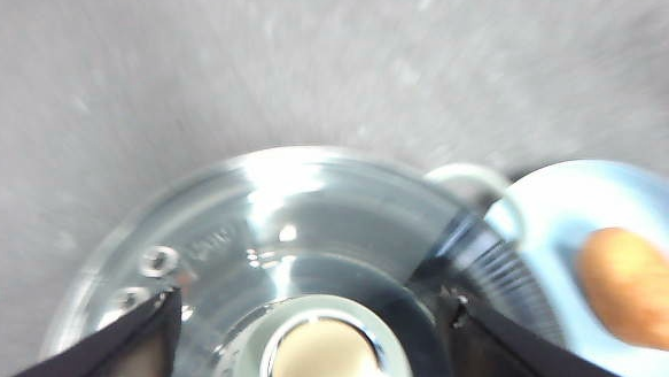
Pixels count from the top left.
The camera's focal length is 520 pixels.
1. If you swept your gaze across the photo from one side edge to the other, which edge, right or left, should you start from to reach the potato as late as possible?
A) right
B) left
B
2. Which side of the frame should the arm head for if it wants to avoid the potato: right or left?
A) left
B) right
A
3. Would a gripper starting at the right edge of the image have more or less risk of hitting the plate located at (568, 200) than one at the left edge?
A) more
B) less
A
